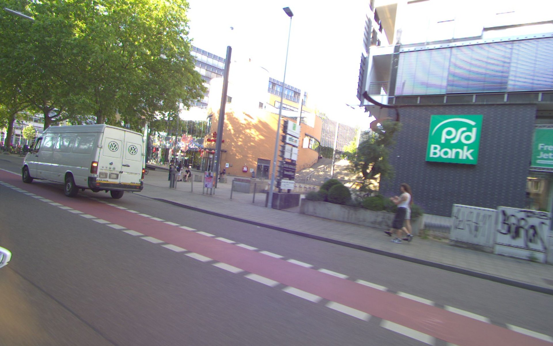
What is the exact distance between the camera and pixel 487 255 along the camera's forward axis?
8.34 m

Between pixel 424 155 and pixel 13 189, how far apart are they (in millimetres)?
19595

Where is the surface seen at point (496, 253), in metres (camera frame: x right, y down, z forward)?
(6.57, 2.11, 8.55)

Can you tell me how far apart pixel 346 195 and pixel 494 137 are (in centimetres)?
1000

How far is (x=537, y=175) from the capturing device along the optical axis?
1597cm

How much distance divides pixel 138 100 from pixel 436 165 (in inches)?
1035

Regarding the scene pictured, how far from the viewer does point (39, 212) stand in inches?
283

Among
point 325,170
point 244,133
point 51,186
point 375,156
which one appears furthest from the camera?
point 325,170

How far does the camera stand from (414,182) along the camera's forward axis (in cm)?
1711

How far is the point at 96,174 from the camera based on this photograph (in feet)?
30.2

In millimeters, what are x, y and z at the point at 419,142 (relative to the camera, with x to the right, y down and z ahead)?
(8531, -2190, 17065)

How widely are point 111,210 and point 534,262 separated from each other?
12550 mm

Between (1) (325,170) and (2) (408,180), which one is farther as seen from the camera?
(1) (325,170)

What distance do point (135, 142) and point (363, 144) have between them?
8647mm

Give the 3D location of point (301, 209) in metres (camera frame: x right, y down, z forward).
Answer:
(1.02, 1.19, 12.40)

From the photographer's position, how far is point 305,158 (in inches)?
2175

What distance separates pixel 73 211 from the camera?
7768mm

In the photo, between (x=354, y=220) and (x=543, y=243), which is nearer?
(x=543, y=243)

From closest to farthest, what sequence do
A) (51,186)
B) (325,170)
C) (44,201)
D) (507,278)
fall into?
1. (507,278)
2. (44,201)
3. (51,186)
4. (325,170)

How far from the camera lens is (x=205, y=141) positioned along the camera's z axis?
48.9 m

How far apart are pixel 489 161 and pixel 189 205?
51.3ft

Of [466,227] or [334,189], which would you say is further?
[334,189]

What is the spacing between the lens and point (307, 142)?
5307cm
